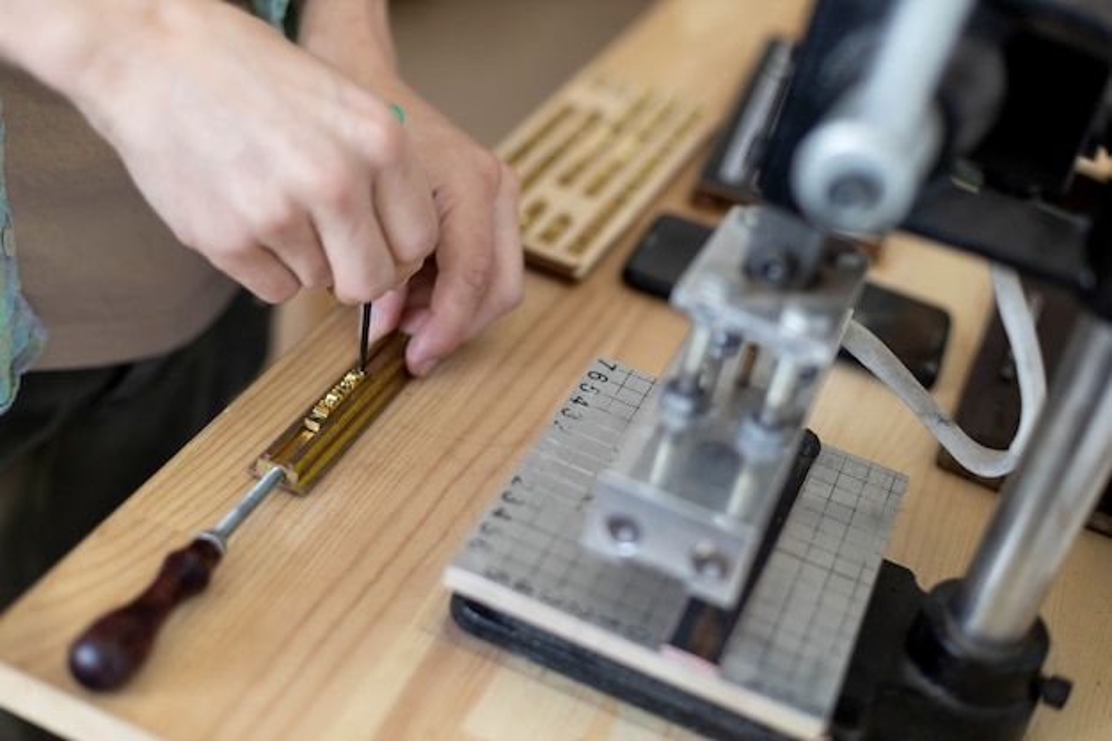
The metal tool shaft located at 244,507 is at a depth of 784 mm.
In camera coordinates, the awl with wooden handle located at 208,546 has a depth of 761 mm.
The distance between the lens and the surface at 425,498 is 816 mm.
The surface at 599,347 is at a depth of 928 mm.
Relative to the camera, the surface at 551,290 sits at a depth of 963 mm.
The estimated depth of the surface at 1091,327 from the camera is 679 mm.
